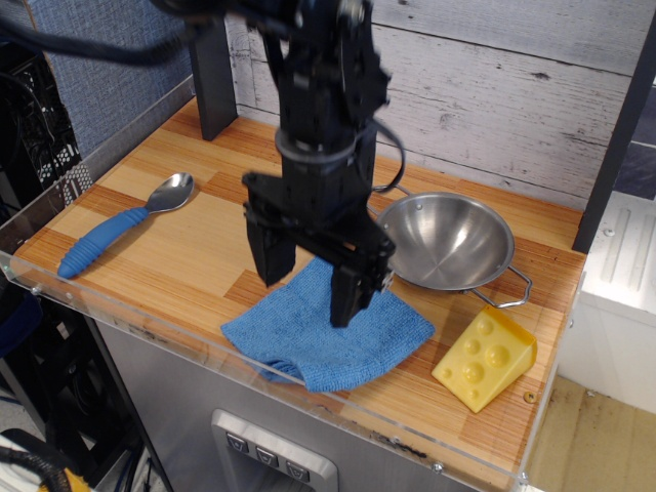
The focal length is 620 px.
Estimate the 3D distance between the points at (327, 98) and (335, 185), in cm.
5.1
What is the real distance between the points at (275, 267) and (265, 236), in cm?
2.9
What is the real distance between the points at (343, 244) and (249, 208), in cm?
6.0
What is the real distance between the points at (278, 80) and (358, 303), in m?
0.14
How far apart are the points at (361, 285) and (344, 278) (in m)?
0.01
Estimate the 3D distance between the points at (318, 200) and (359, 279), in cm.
4.7
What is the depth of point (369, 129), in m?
0.32
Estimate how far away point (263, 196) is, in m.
0.35
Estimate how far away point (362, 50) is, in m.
0.27
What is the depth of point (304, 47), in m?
0.31
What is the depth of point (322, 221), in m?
0.32
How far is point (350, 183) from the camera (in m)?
0.33
